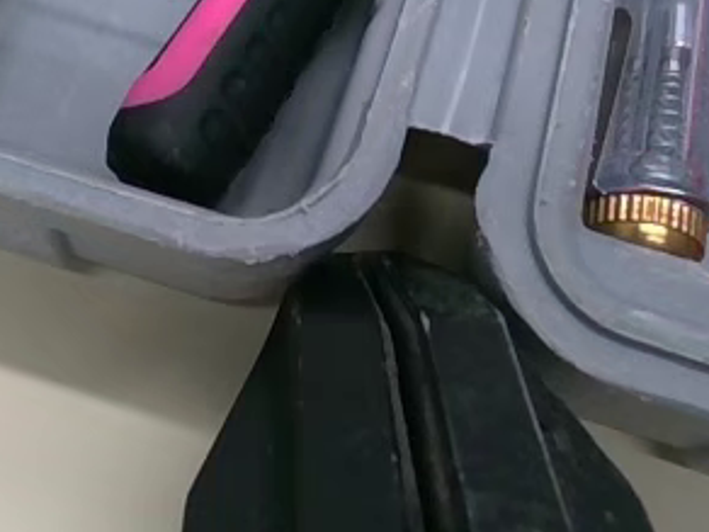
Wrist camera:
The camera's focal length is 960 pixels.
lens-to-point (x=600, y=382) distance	8.0 centimetres
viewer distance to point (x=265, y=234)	7.9 centimetres
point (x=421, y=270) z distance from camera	9.0 centimetres
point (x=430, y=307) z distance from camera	8.4 centimetres
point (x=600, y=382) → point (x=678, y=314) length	1.0 centimetres
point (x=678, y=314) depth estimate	8.3 centimetres
